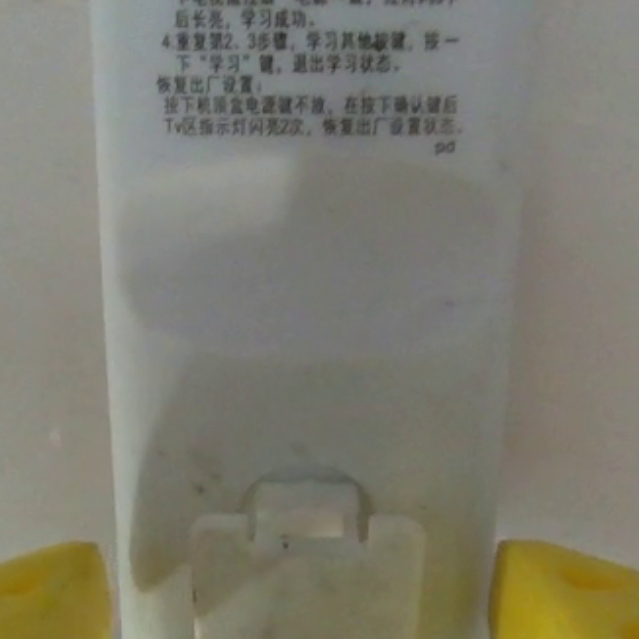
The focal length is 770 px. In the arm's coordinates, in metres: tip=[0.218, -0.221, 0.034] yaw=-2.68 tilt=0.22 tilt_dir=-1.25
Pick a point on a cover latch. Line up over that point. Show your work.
Cover latch: at (304, 510)
Spot straight below the gripper: (298, 579)
Gap right in the picture ~ 0.001 m
Gap up in the picture ~ 0.011 m
Picture right, in the arm's axes = (cos(yaw), sin(yaw)) = (cos(-2.68), sin(-2.68)) = (-0.895, -0.445)
Picture up, in the arm's axes = (-sin(yaw), cos(yaw)) = (0.445, -0.895)
Move = gap right * picture right + gap up * picture up = 0.001 * (-0.895, -0.445) + 0.011 * (0.445, -0.895) = (0.004, -0.010) m
Target = tip + move = (0.218, -0.221) + (0.004, -0.010) = (0.222, -0.231) m
Length of the move = sqrt(0.004**2 + (-0.010)**2) = 0.011 m
Already lined up (within 0.02 m)? 0.011 < 0.02, so yes
